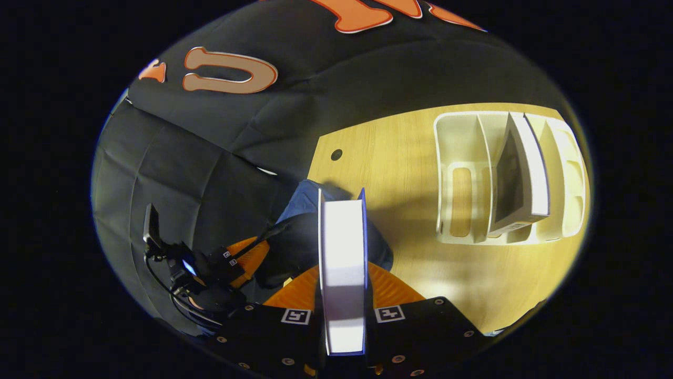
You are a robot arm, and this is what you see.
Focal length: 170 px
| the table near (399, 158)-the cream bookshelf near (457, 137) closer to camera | cream bookshelf |
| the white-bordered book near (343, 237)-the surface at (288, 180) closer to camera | white-bordered book near (343, 237) |
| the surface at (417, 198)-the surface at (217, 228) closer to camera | surface at (417, 198) |
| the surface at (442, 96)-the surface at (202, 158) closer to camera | surface at (442, 96) |
